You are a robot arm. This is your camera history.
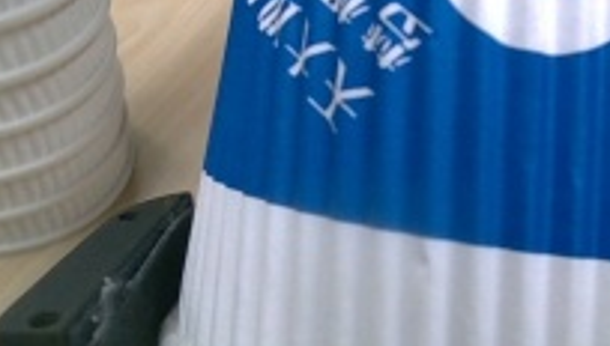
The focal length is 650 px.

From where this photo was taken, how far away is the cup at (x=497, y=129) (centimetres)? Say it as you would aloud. five centimetres
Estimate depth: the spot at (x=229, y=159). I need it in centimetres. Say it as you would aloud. seven centimetres
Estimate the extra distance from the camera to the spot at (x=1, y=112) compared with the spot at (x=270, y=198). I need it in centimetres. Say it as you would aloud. ten centimetres
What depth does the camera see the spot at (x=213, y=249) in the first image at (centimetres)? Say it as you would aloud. seven centimetres
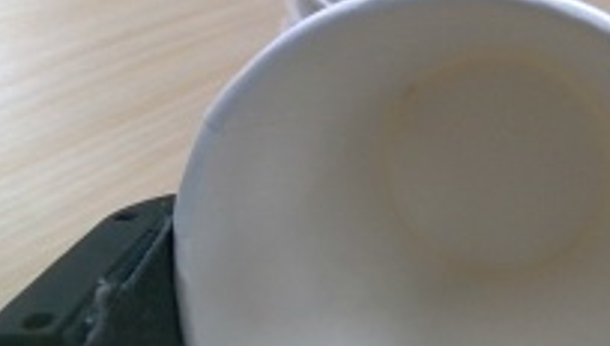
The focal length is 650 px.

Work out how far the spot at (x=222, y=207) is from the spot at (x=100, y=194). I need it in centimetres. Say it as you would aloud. twenty centimetres
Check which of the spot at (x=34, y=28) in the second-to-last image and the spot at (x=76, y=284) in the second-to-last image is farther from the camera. the spot at (x=34, y=28) in the second-to-last image
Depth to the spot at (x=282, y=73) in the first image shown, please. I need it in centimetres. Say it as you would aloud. six centimetres
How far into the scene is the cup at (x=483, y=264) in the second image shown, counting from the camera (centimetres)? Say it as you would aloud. twelve centimetres
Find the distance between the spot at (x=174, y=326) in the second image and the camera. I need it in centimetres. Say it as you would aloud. nine centimetres
